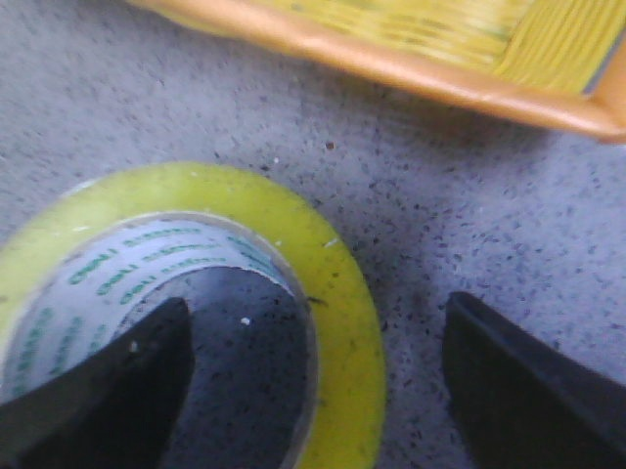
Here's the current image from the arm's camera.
distance, fingertips to the tape: 5.4 centimeters
distance, fingertips to the yellow basket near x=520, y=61: 11.9 centimeters
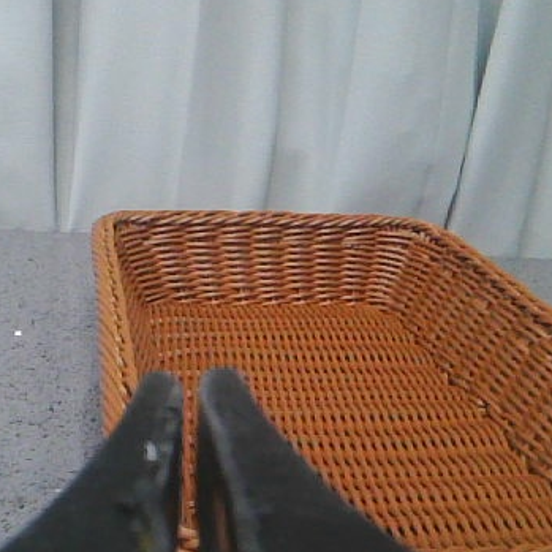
distance, fingertips to the brown wicker basket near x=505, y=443: 32.0 centimeters
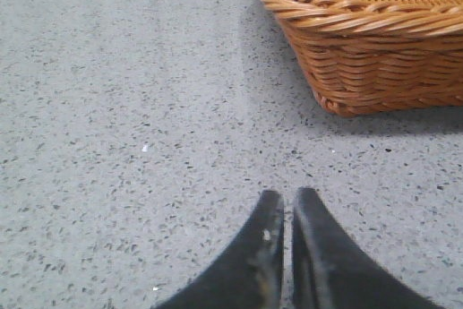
distance, fingertips to the brown wicker basket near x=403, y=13: 10.1 centimeters
